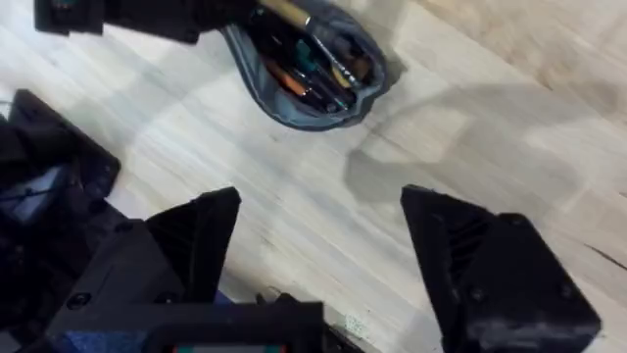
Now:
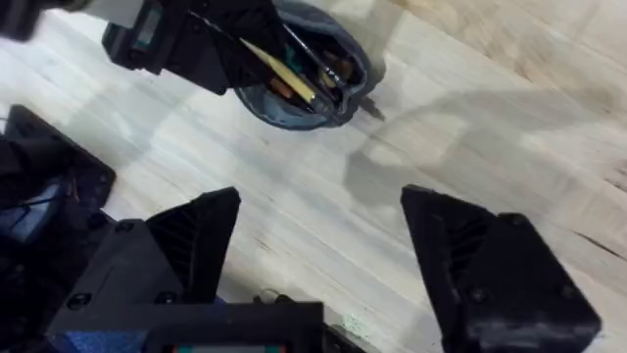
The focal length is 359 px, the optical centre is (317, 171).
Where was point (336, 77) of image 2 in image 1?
[351, 78]
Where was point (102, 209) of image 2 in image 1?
[106, 199]
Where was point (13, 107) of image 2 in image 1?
[18, 91]
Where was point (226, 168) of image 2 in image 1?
[233, 163]
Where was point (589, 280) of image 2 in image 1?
[598, 294]
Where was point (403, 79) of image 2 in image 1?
[418, 82]
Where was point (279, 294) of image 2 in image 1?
[281, 293]
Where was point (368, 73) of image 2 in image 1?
[385, 75]
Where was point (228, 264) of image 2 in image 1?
[231, 262]
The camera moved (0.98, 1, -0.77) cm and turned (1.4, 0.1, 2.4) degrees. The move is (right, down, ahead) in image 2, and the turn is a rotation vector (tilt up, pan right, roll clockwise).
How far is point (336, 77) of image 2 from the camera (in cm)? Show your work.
In image 1: (351, 78)
Lens distortion: small
With the camera's turn undone = (351, 78) rotated by (-1.4, -0.1, -2.4) degrees = (346, 86)
Shift in x = 346 - 336 = 10 px
Pixels from centre = 346 - 317 = 29 px
Depth = (focal length * move right - pixels from centre * move ahead) / shift = (359 * 0.98 - 29 * (-0.77)) / 10 = (351.82 - (-22.33)) / 10 = 374.15 / 10 = 37.4 cm
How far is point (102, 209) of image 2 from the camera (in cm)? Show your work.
In image 1: (106, 199)
Lens distortion: small
With the camera's turn undone = (106, 199) rotated by (-1.4, -0.1, -2.4) degrees = (106, 217)
Shift in y = 217 - 209 = 8 px, too small to triangulate
Estimated depth ≈ 55.3 cm
